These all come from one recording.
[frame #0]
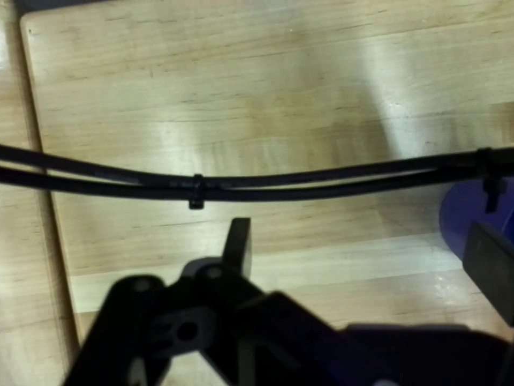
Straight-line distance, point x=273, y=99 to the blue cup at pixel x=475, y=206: fourteen centimetres.
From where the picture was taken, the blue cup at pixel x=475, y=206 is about twenty-one centimetres away.
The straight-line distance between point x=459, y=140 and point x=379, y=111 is six centimetres.
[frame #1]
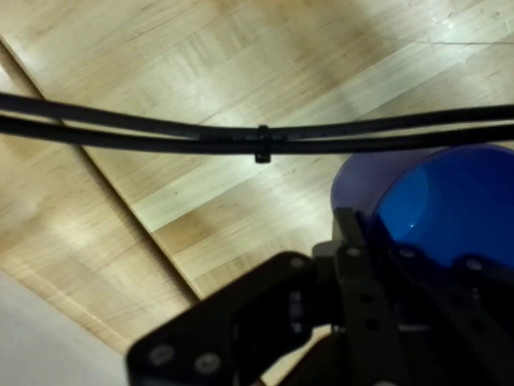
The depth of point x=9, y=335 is thirty-seven centimetres.
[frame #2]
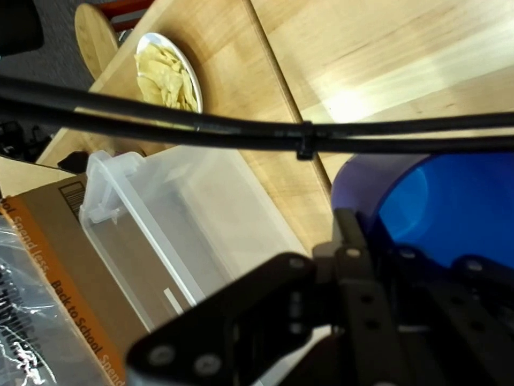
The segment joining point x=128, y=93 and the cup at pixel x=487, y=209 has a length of sixty-one centimetres.
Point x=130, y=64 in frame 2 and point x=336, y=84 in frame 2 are thirty-nine centimetres apart.
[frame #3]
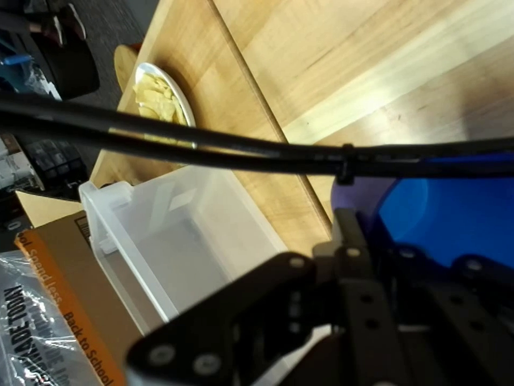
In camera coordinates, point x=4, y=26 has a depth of three hundred sixty centimetres.
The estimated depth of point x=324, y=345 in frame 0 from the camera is eight centimetres.
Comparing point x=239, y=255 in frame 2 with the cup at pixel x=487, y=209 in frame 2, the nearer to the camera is the cup at pixel x=487, y=209 in frame 2.
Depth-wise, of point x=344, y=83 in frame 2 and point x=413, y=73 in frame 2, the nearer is point x=413, y=73 in frame 2.
